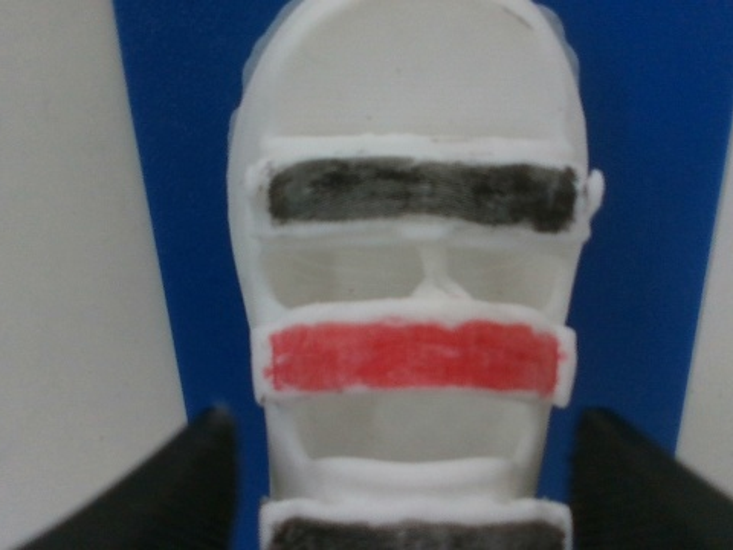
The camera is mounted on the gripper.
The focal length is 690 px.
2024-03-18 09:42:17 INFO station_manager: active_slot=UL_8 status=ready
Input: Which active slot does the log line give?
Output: UL_8
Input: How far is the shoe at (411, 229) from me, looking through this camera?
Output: ~8.5 cm
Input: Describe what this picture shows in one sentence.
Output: A white object shaped like a sandal, with black and red colored bands across it, lies on a flat blue surface with a pale surface on either side, and dark blurry gripper fingers show at the bottom.
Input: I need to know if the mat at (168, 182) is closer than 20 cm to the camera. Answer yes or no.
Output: yes
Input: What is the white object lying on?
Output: It is lying on a flat blue surface.
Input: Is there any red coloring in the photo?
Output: Yes, there is red coloring on one of the bands.
